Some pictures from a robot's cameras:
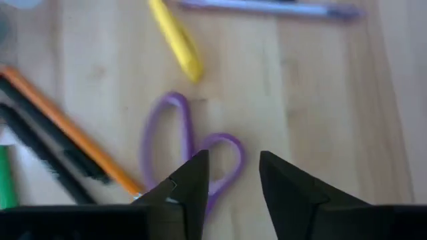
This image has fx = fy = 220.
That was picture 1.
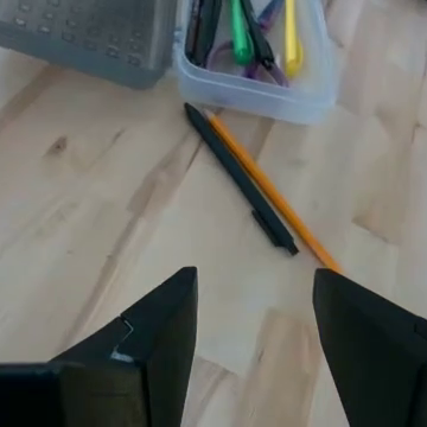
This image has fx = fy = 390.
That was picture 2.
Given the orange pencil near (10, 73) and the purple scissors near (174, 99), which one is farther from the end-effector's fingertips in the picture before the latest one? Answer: orange pencil
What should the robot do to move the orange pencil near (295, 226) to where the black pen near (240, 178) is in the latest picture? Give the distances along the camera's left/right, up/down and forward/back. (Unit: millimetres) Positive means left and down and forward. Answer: 41, -35, 2
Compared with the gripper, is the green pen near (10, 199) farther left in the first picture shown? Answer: Yes
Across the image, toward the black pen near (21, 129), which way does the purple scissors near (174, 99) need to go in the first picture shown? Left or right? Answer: left
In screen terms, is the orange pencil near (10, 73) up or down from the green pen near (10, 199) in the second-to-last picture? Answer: up
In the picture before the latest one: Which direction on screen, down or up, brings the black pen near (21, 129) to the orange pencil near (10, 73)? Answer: up
